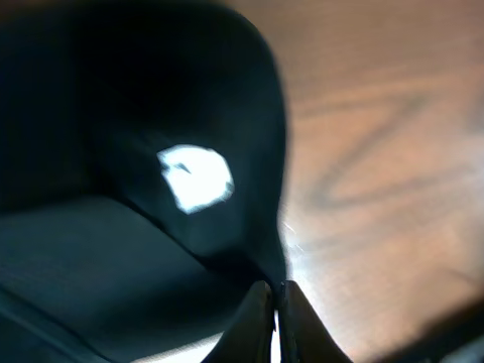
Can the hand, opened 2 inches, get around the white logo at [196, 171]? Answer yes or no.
yes

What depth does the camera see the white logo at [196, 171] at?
About 18.2 centimeters from the camera.

